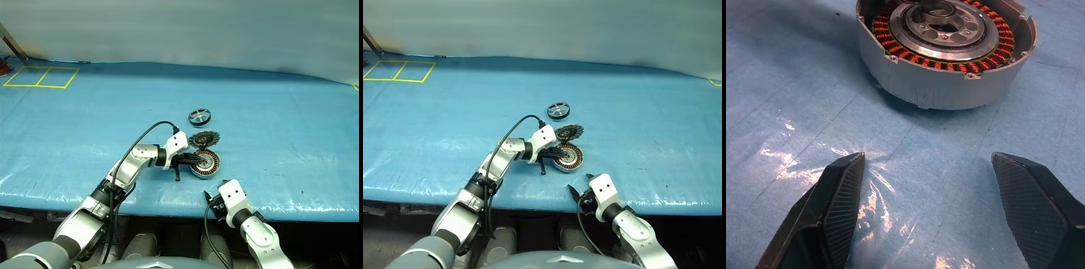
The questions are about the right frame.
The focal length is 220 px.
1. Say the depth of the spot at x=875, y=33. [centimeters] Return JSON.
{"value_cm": 12}
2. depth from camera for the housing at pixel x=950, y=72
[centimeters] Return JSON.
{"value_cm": 10}
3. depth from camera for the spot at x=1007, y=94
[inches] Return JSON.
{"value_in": 6}
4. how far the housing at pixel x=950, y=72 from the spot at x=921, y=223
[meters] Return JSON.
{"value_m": 0.07}
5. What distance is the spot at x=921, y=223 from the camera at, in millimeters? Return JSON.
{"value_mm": 97}
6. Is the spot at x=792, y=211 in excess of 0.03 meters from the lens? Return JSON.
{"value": true}
